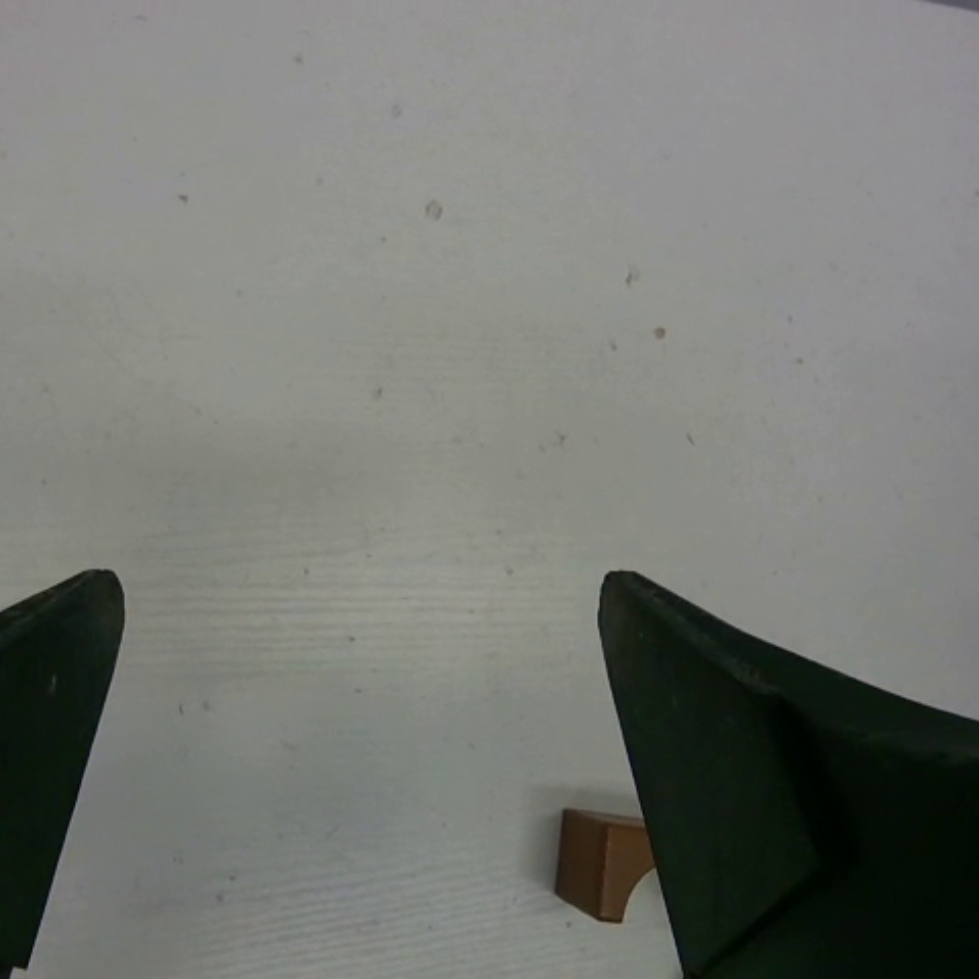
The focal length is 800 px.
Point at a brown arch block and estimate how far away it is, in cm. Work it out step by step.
Location: (608, 857)
Opposite edges: (596, 916), (612, 817)
Apparent span = √((612 - 596)² + (916 - 817)²) = 100 px
Actual span ≈ 3.0 cm
Depth = focal length · actual span / apparent span = 800 · 3.0 / 100 = 24.0 cm
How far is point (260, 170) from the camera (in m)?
0.30
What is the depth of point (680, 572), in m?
0.32
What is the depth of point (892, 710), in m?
0.08
